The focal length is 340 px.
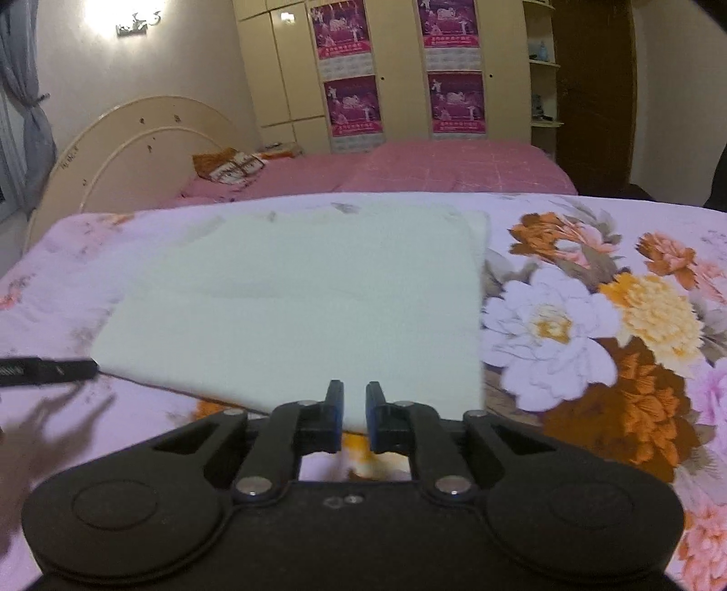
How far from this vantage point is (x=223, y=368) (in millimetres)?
238

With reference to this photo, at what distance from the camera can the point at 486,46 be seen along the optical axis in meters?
1.676

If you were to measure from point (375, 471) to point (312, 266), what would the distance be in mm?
218

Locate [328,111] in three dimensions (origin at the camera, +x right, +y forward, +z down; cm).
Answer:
(-21.7, 225.4, -152.1)

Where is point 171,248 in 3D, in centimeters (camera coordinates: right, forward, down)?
(-26.8, 43.2, -9.1)

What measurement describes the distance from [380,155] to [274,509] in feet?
5.873

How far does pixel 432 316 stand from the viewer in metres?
0.247

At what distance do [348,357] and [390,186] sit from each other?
44.90 inches

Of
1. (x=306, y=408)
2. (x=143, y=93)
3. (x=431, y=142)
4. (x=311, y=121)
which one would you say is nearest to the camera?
(x=306, y=408)

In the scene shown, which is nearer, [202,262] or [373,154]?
[202,262]

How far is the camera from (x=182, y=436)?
0.236 ft

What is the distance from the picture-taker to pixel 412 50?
1.826 m

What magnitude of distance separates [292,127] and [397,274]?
8.478 ft

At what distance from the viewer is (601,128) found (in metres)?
2.101

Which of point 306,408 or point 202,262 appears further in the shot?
point 202,262

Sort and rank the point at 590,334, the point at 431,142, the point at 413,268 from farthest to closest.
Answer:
1. the point at 431,142
2. the point at 413,268
3. the point at 590,334

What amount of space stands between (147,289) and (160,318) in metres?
0.083

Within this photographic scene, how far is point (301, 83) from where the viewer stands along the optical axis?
212.9 centimetres

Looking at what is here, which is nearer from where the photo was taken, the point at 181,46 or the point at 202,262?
the point at 202,262

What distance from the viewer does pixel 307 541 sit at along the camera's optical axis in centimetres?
4.3

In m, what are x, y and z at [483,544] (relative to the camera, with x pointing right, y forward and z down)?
(0.020, 0.041, 0.037)

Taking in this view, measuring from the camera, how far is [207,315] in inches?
11.49

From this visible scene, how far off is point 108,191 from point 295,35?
1.781 metres
